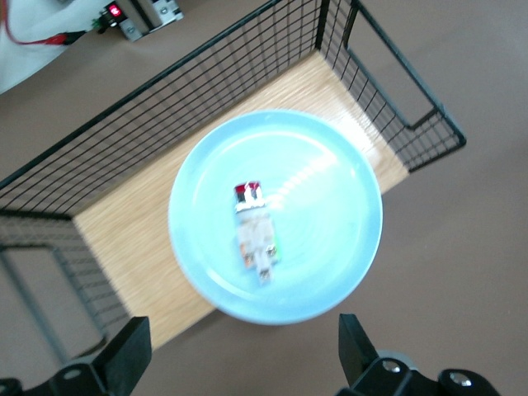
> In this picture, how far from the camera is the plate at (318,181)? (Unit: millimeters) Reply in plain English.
Seen from the camera, the plate at (318,181) lies at a depth of 294 mm.
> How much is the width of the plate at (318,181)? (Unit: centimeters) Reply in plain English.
Width-wise, the plate at (318,181) comes in at 18.5 cm.
